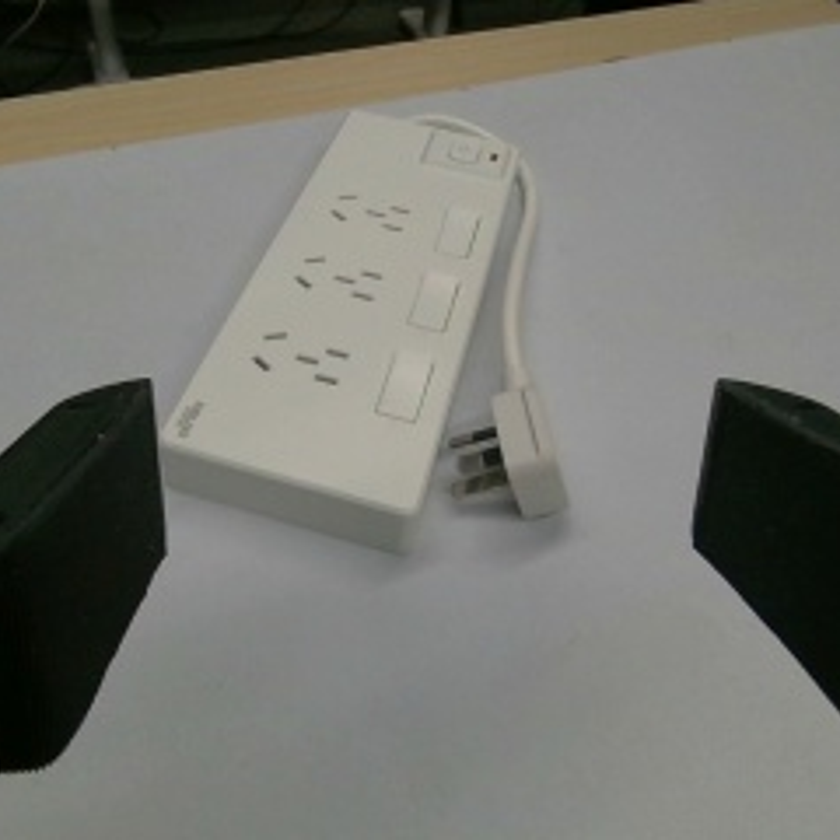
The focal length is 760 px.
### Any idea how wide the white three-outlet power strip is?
3.4 inches.

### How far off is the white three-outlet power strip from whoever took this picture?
10.9 inches.

